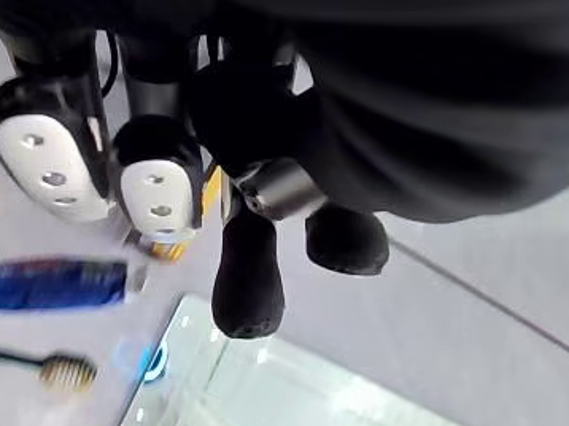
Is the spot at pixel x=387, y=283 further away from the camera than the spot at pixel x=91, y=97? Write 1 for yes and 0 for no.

1

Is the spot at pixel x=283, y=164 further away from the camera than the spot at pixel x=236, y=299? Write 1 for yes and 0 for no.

0

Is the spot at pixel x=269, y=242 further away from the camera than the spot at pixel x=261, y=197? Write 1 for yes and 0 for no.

1

